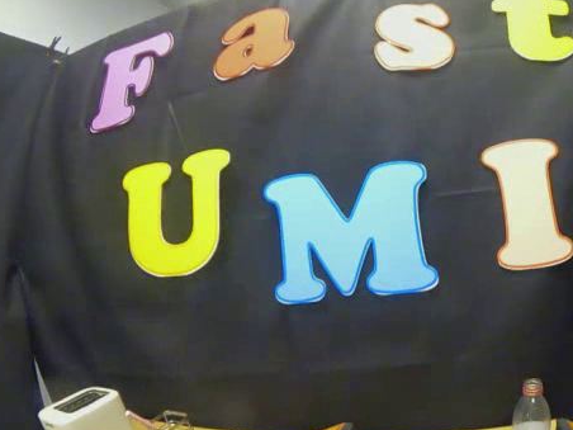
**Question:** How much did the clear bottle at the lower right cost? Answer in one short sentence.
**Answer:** I can't tell its price from a photo.

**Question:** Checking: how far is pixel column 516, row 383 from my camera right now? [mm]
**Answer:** 689 mm

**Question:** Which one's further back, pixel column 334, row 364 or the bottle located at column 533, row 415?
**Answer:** pixel column 334, row 364

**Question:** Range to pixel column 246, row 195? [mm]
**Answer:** 936 mm

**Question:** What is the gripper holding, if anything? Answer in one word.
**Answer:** Nothing

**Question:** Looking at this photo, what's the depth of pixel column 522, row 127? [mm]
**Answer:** 755 mm

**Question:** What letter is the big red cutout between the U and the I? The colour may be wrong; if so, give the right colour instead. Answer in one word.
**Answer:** Blue

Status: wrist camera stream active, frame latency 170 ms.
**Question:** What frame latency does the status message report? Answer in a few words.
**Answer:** 170 ms

